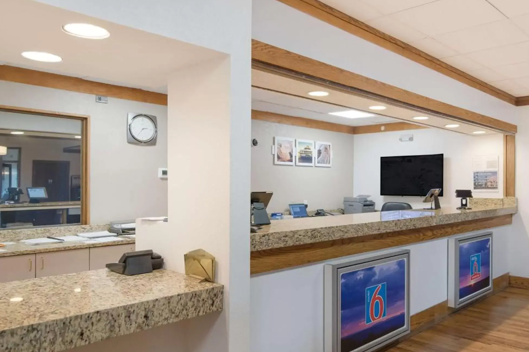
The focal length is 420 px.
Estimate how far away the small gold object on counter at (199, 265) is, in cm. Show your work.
Endpoints: (200, 248), (200, 278)
True size ≈ 15.3 cm
Size in pixels = 278 - 248 = 30 px
Depth = focal length · true size / size in pixels = 420 · 15.3 / 30 = 214.2 cm
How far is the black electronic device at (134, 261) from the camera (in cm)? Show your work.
Endpoints: (106, 267), (162, 258)
True size ≈ 30.3 cm
Size in pixels = √((162 - 106)² + (267 - 258)²) = 57 px
Depth = focal length · true size / size in pixels = 420 · 30.3 / 57 = 223.3 cm
